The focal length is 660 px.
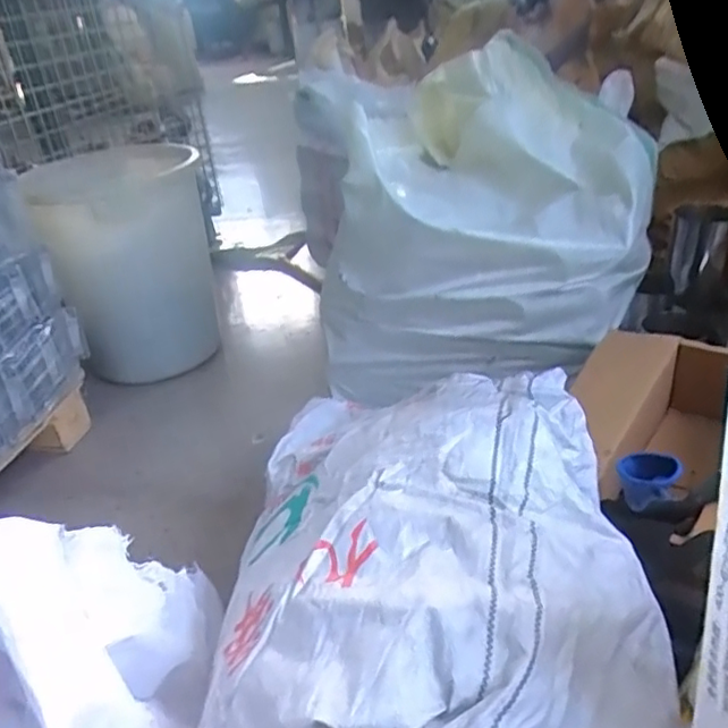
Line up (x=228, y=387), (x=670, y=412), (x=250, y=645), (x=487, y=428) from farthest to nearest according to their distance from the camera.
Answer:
1. (x=228, y=387)
2. (x=670, y=412)
3. (x=487, y=428)
4. (x=250, y=645)

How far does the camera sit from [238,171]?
2.816 metres

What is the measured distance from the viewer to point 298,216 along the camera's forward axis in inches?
96.24

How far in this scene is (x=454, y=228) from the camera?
1003 mm

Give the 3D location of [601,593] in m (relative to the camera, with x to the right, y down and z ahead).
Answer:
(0.204, 0.197, 0.570)

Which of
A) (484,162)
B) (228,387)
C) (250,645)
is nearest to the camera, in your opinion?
(250,645)

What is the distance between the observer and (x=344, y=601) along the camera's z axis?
552 mm

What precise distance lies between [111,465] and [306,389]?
55.0cm

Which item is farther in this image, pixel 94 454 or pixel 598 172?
pixel 94 454

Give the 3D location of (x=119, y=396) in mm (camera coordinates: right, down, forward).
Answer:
(-576, 76, 1566)

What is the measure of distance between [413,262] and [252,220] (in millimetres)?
1567

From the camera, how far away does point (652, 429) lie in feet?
3.152

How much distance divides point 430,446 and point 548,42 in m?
1.285

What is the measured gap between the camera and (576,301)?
1031mm

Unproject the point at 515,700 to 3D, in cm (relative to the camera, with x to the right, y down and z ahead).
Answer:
(10.7, 23.7, 46.8)

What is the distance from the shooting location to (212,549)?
1125mm

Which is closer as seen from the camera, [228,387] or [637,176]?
[637,176]

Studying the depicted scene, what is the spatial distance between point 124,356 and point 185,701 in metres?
0.939

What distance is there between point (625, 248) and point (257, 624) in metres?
0.755

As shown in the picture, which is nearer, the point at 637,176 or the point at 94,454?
the point at 637,176

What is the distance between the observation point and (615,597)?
1.899ft

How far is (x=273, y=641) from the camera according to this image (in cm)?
57.1

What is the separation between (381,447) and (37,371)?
2.577 ft
